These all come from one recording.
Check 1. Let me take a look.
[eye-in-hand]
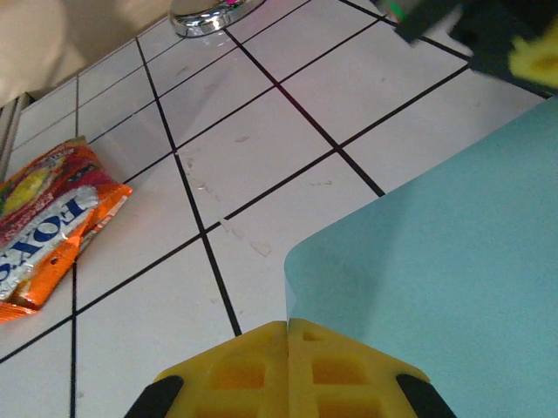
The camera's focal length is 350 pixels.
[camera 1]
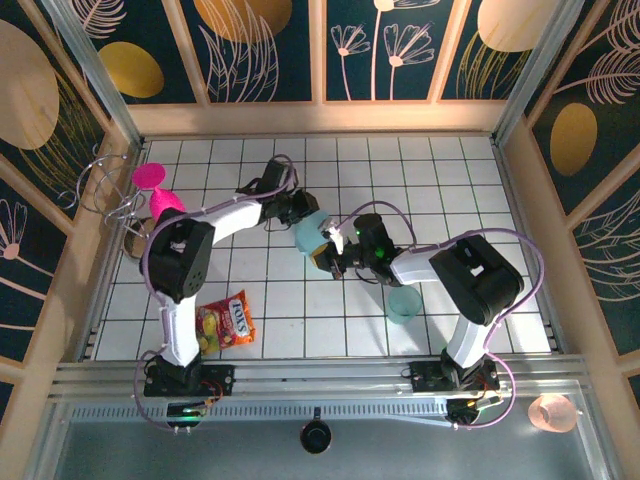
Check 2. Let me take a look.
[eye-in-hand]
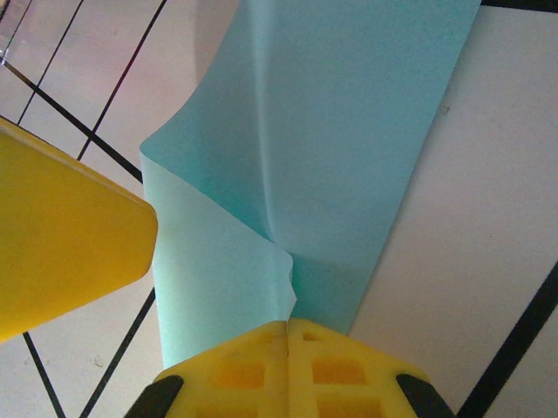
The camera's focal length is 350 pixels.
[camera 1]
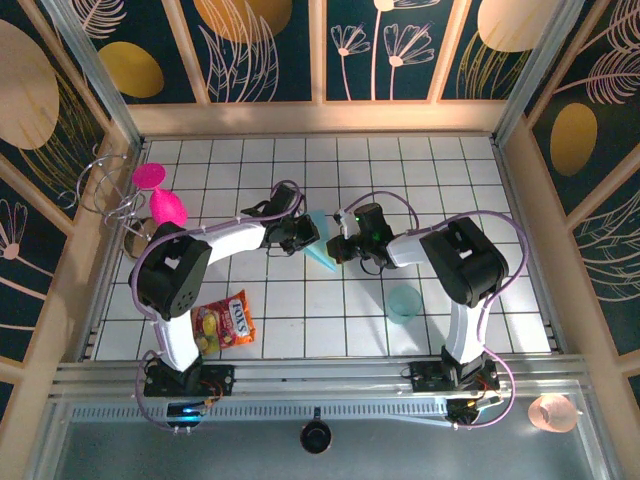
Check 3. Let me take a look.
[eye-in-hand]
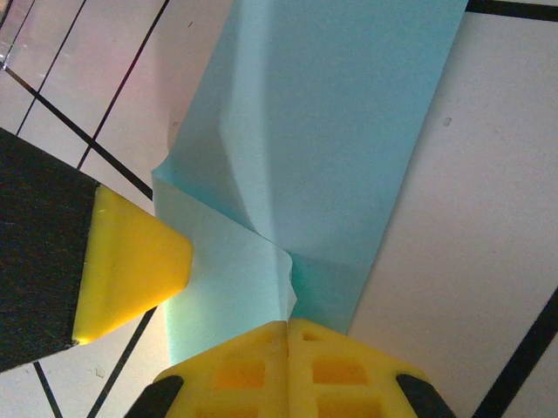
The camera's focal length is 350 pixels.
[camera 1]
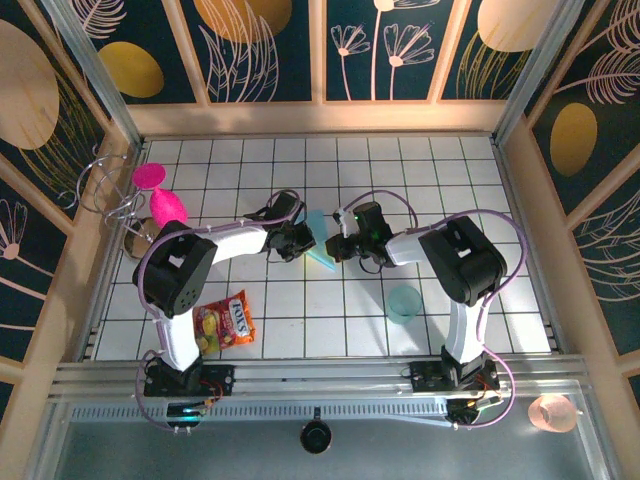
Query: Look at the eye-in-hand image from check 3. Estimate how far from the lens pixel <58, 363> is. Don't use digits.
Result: Fifteen centimetres
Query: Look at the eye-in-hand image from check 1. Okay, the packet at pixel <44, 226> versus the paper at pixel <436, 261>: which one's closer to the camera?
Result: The paper
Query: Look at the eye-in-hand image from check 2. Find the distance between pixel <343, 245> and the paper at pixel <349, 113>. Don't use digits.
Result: Four centimetres
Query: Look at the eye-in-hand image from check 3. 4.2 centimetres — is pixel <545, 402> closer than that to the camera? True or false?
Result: False
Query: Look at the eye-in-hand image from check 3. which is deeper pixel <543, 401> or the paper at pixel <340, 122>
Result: The paper at pixel <340, 122>
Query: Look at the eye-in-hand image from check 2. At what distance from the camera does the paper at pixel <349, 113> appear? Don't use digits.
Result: Eleven centimetres
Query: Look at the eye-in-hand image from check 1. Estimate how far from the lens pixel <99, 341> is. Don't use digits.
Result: Twenty centimetres
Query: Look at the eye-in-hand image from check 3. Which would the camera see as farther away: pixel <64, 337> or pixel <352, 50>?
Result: Pixel <352, 50>
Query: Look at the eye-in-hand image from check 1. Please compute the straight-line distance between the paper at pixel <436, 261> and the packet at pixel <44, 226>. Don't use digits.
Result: Twenty-five centimetres
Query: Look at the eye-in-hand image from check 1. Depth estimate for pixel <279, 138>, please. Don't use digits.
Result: Twenty-four centimetres
